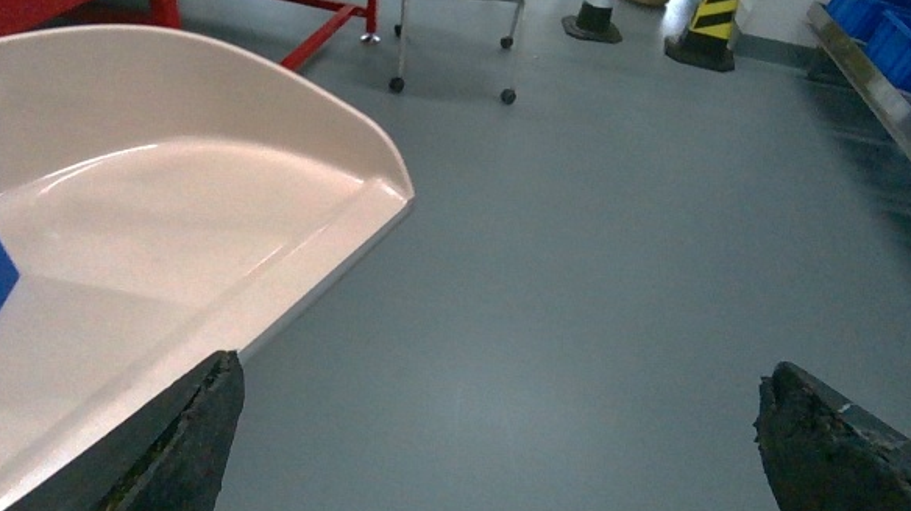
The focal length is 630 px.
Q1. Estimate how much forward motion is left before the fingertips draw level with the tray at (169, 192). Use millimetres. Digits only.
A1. 178

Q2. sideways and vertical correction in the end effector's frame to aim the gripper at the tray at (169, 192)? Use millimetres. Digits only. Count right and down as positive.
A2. [-138, 62]

